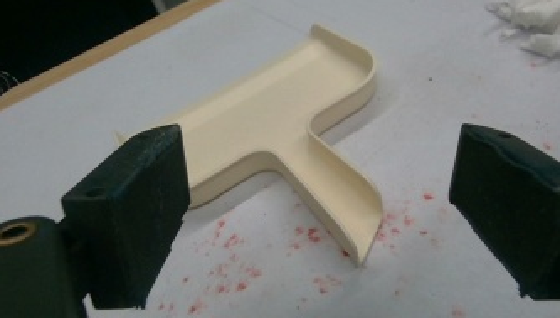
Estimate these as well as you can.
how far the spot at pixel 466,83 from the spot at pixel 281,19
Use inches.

7.4 inches.

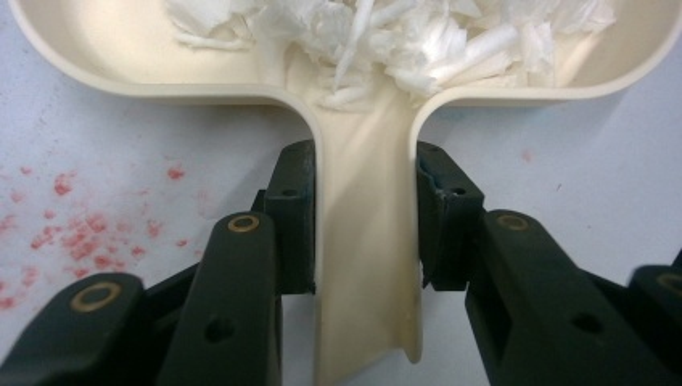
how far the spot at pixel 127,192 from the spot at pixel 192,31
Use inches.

2.0 inches.

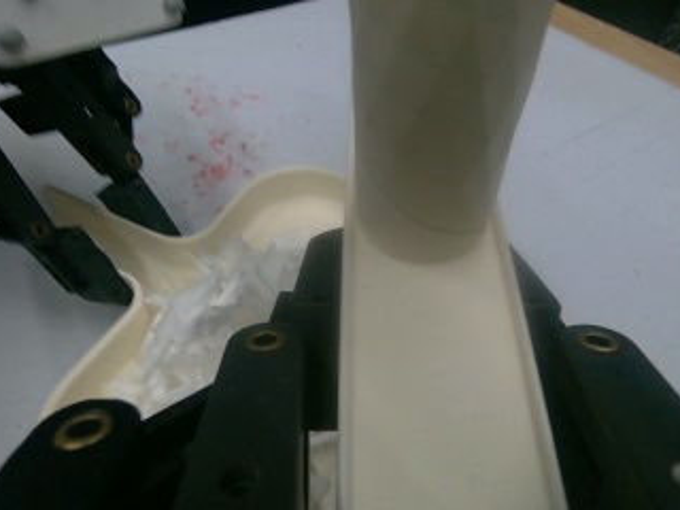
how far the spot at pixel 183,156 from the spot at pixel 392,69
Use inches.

9.3 inches.

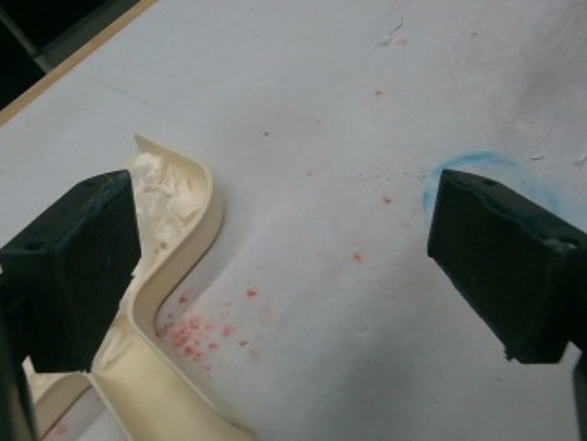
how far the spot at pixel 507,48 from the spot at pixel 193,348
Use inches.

8.1 inches.

